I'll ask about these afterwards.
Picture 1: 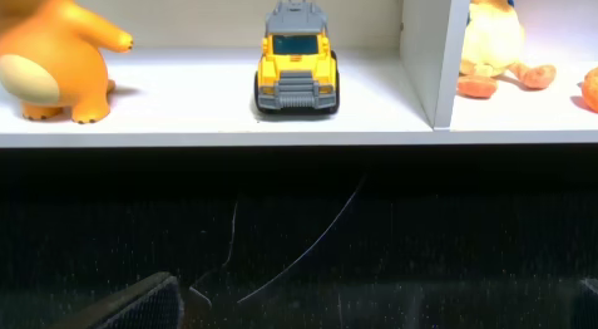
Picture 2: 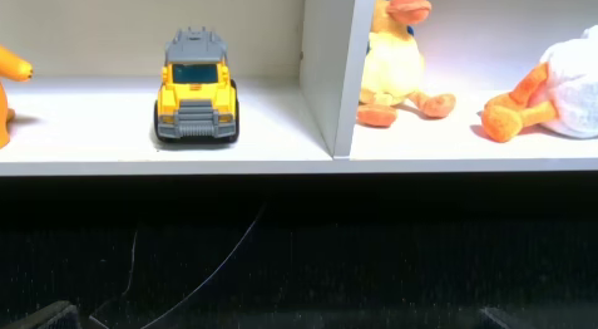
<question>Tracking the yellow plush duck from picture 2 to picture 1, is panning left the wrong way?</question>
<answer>Yes</answer>
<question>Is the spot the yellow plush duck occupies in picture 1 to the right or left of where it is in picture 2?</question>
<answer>Right</answer>
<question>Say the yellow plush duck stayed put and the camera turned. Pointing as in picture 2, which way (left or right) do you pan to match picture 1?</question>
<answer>Left</answer>
